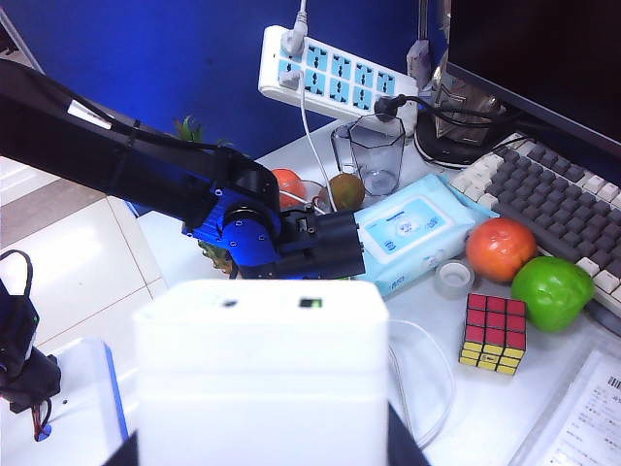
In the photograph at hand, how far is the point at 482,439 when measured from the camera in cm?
43.5

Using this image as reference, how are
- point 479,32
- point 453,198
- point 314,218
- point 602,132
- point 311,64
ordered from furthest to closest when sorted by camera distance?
point 311,64, point 453,198, point 479,32, point 602,132, point 314,218

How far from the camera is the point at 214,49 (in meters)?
0.621

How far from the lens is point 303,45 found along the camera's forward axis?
64.1cm

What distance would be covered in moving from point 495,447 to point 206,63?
589 mm

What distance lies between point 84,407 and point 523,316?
0.495 meters

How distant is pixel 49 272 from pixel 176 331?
1.927 metres

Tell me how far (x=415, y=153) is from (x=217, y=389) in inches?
27.13

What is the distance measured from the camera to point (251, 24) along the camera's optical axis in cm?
62.6

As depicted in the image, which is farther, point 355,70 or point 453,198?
point 355,70

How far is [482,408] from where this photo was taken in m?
0.454

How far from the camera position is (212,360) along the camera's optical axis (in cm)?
7.3

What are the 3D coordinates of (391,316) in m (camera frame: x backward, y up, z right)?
(-0.538, -0.103, 0.092)

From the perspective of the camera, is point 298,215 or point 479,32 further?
point 479,32

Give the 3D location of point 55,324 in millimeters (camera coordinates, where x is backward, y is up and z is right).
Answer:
(-1538, -322, -903)

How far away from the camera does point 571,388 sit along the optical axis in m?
0.447

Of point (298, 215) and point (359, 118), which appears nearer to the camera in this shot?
point (298, 215)

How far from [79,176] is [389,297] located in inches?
15.03

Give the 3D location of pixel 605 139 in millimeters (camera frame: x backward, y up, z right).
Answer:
(-426, 89, 279)

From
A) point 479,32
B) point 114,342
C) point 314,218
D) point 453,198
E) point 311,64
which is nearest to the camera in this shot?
point 314,218

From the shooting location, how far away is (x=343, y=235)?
373 mm

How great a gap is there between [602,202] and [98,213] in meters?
1.858

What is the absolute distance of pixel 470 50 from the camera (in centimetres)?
50.9
